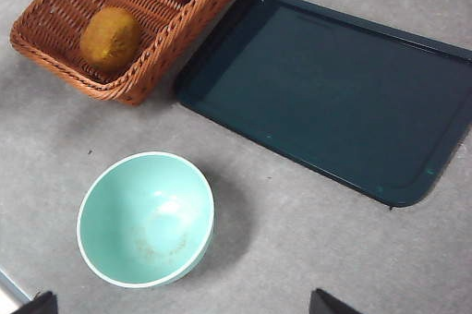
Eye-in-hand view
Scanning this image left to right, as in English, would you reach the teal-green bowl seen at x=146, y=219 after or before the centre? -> before
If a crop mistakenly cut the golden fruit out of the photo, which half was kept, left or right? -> right
